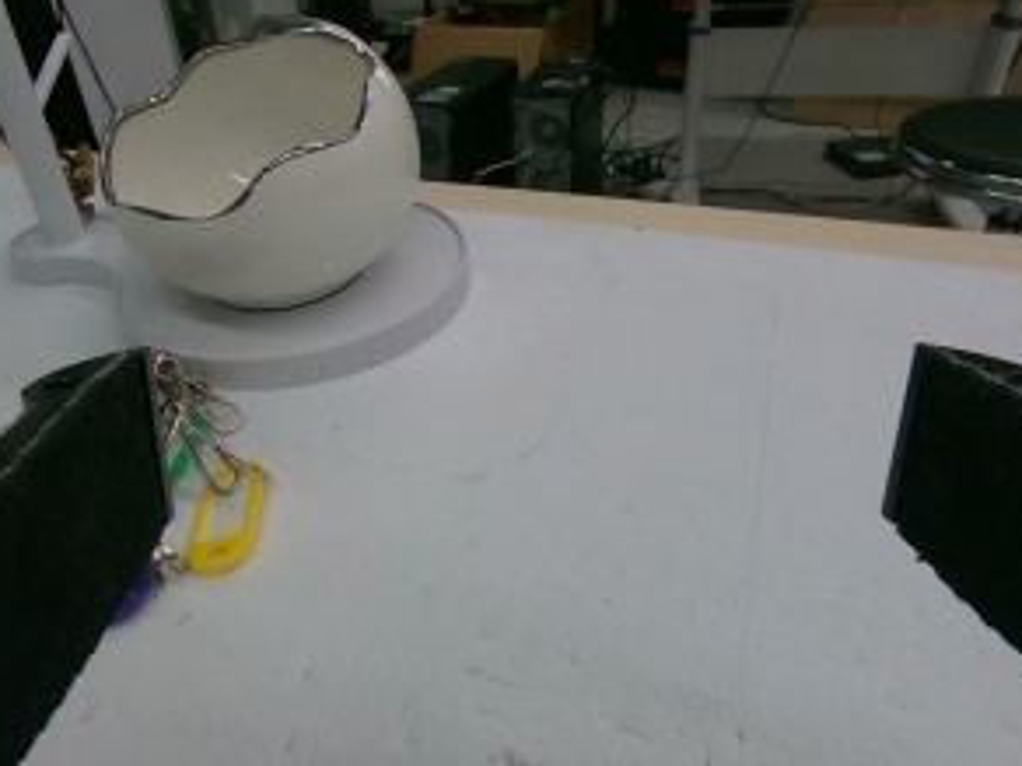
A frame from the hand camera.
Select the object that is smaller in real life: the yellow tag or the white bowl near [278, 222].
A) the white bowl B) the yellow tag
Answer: B
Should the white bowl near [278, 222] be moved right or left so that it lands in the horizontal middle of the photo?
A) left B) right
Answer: B
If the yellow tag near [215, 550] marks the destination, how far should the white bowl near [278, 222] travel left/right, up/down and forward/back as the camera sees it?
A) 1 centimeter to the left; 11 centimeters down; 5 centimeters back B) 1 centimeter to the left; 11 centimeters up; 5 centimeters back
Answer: A
